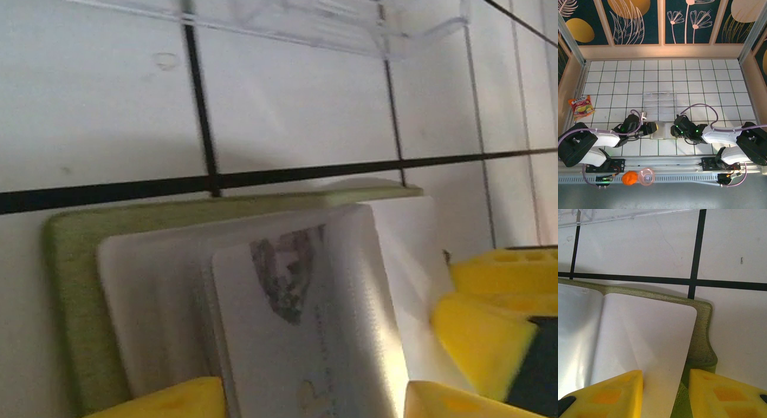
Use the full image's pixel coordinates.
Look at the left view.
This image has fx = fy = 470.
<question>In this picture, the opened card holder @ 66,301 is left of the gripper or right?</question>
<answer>left</answer>
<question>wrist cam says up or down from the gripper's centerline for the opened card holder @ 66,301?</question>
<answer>up</answer>
